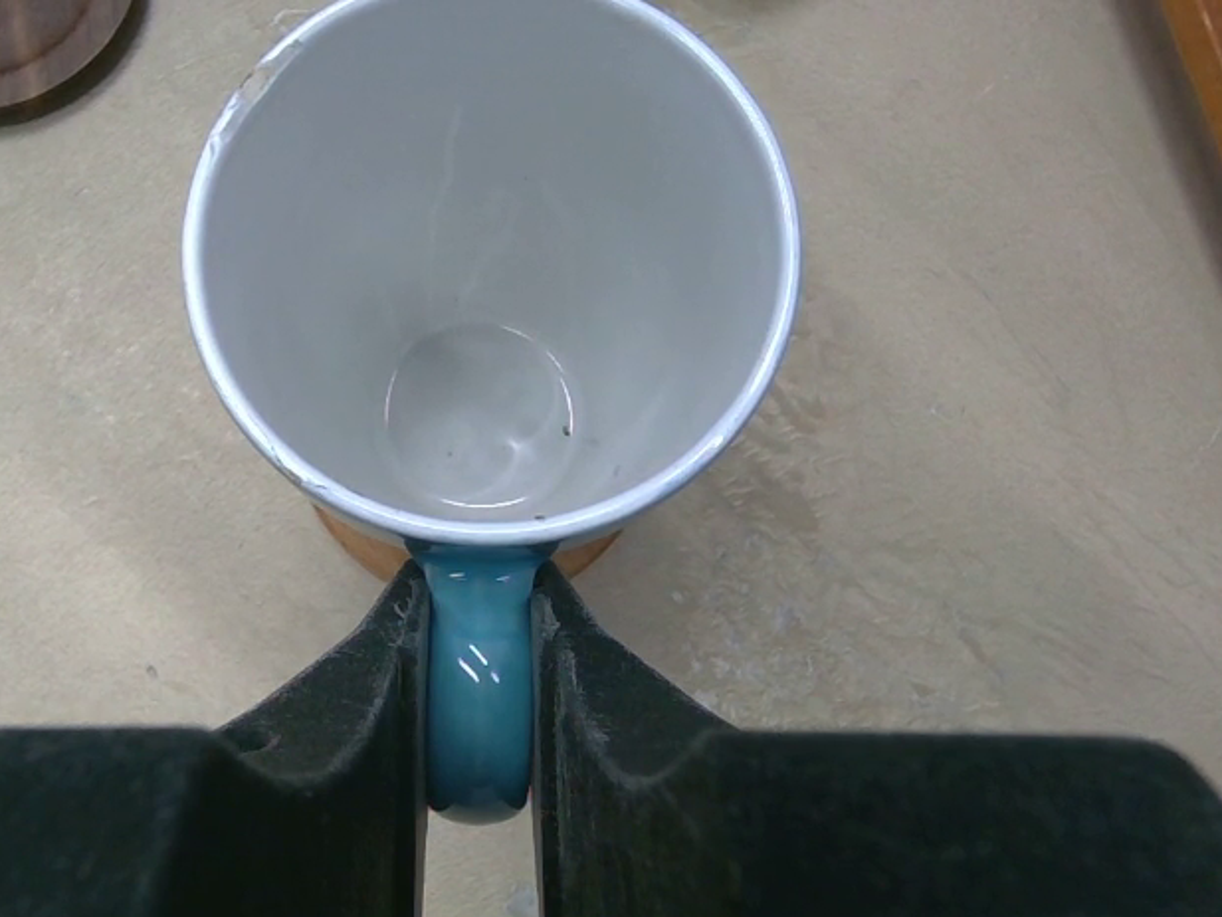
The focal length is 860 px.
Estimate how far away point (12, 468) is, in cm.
21.1
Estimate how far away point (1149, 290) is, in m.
0.243
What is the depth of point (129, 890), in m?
0.031
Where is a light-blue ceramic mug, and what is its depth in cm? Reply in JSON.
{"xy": [494, 228], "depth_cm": 15.8}
